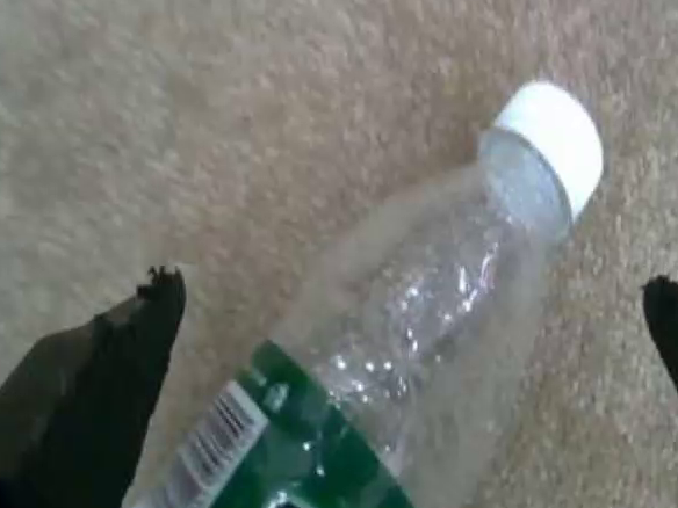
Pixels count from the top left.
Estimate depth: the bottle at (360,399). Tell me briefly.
In this image, the depth of the bottle at (360,399) is roughly 12.4 cm.
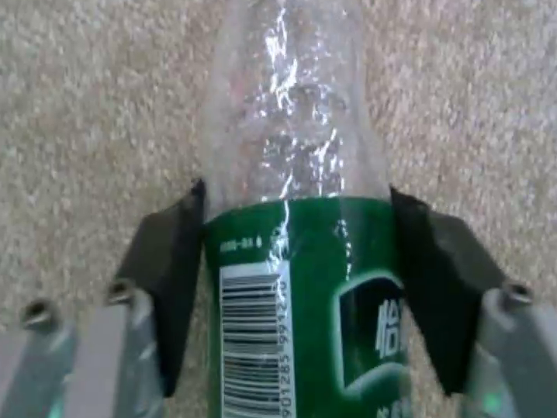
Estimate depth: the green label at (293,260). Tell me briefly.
In this image, the depth of the green label at (293,260) is roughly 10.0 cm.
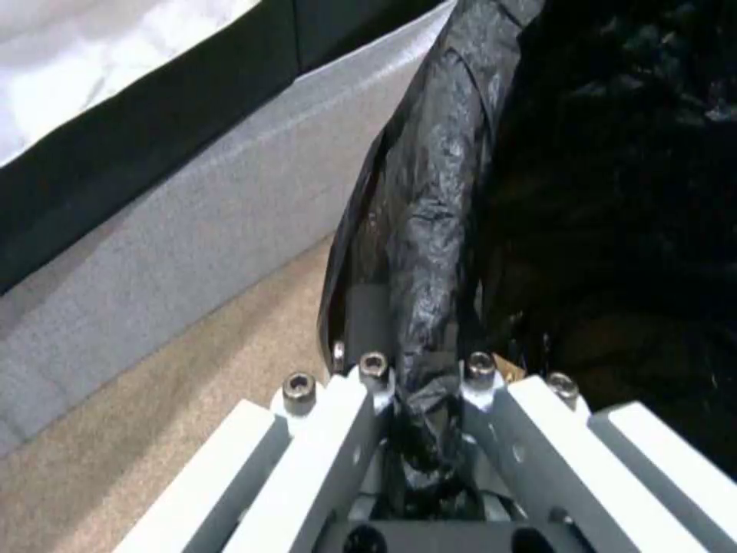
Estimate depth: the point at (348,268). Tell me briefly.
In this image, the depth of the point at (348,268) is roughly 14.2 cm.
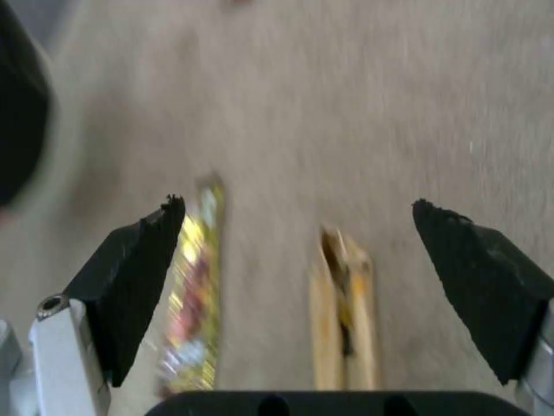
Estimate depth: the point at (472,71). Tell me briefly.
In this image, the depth of the point at (472,71) is roughly 33.2 cm.
